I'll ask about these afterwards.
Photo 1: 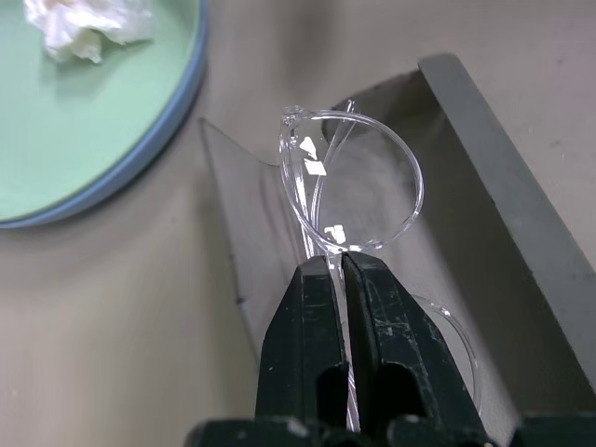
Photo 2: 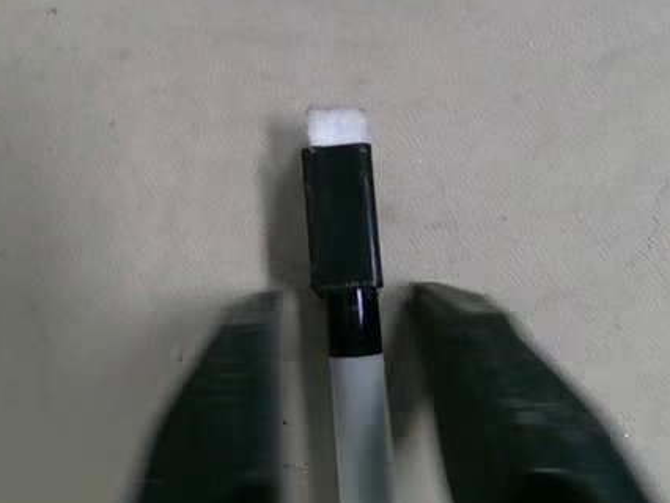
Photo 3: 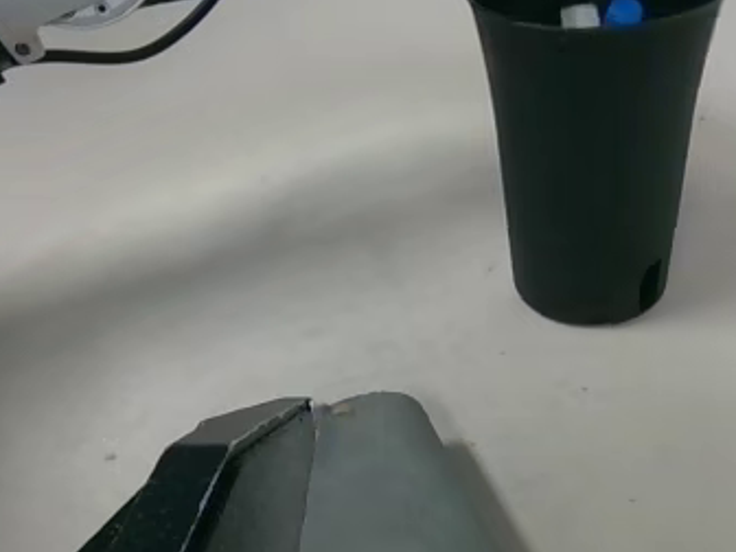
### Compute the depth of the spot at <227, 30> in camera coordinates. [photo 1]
0.197 m

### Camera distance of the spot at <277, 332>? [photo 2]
0.086 m

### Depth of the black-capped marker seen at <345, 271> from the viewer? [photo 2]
0.103 m

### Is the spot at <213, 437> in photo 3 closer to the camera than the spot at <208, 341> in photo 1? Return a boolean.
True

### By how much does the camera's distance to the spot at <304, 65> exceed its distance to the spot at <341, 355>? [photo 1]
0.114 m

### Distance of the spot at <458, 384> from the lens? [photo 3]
0.292 m

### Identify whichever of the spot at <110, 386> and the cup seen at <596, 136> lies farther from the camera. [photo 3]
The spot at <110, 386>

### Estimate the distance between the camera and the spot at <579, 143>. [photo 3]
0.256 m

